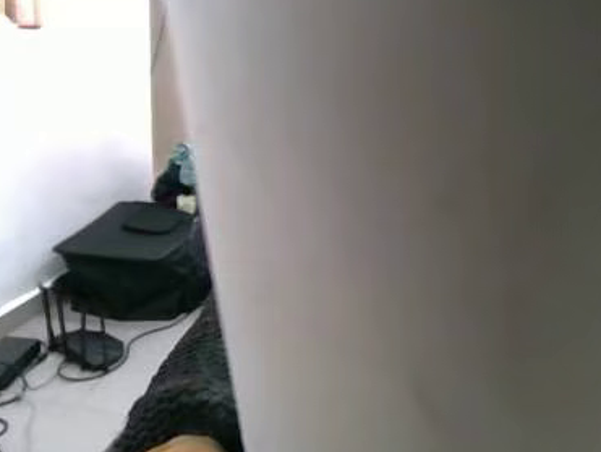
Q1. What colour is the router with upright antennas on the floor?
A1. The router is black.

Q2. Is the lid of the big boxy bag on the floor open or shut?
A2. The lid of the bag is shut.

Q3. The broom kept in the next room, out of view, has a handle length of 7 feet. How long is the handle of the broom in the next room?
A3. 7 feet.

Q4. Find the distance between the spot @ (507, 193) and the camera. (Unit: centimetres) Leave out the unit.
A4. 4.7

Q5. Estimate the camera's range to the spot at (511, 451). (Unit: centimetres) Leave out the unit.
A5. 5.7

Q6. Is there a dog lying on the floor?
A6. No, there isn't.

